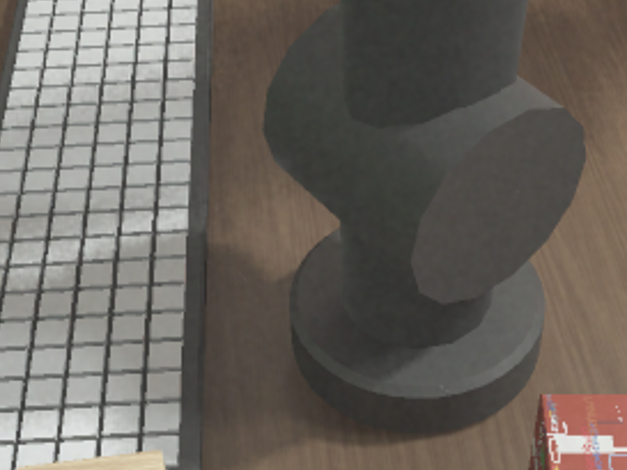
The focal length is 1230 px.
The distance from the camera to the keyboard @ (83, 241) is 25.9in.
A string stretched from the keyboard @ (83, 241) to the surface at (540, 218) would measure 10.2in.
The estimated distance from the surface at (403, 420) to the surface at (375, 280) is 2.8in.
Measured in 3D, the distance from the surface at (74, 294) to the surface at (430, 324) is 7.5in.
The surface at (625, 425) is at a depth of 19.0in.
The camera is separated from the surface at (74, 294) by 24.8in.
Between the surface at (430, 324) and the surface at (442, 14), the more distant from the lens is the surface at (430, 324).
